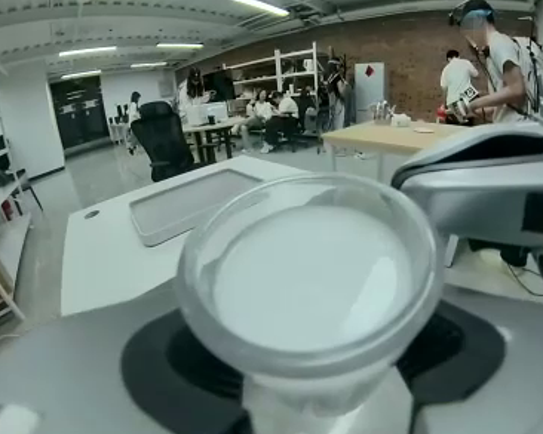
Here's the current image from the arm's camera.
Operator: How far away does point (162, 125) sit from the point where this was shot?
Robot: 1.75 metres.
Operator: Camera-to-point (367, 70) range?
Robot: 2.58 metres or so.
Operator: Q: distance between point (413, 3) and point (367, 70)?
Robot: Just about 1.29 metres.
Operator: What's the camera depth reading for point (376, 61)?
Robot: Roughly 2.84 metres.
Operator: the depth at point (413, 3)?
Robot: Estimated at 1.83 metres.
Operator: Is point (160, 185) nearer than 1.3 metres to the camera or not?
Robot: yes
